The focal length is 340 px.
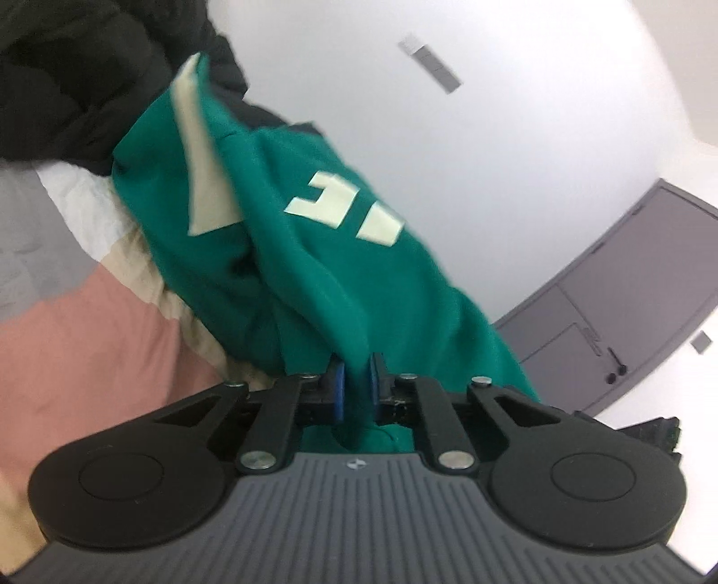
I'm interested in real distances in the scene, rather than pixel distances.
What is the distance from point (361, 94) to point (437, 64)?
39.9cm

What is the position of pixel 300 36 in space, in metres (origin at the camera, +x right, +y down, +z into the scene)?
(-0.283, -1.188, 1.269)

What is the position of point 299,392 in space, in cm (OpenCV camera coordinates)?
(-1.8, 3.1, 9.3)

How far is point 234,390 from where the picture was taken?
9.1 cm

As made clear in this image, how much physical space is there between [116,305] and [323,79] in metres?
1.525

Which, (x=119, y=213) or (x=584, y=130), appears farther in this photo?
(x=584, y=130)

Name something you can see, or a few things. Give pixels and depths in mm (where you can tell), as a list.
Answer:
- grey door (628,292): 1369 mm
- black garment (89,71)
- large green sweatshirt (323,269)

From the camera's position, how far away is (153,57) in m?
0.267

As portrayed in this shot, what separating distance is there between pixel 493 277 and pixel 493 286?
0.064m

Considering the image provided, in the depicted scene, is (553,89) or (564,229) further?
(564,229)

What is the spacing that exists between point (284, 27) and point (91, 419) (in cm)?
172.6

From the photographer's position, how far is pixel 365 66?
134.8 centimetres

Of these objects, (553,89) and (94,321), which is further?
(553,89)

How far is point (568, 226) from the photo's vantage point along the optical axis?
67.86 inches

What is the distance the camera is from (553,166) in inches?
61.03

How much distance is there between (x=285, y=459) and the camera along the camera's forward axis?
0.062 m

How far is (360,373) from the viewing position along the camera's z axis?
13.1cm

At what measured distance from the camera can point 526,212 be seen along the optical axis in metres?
1.693
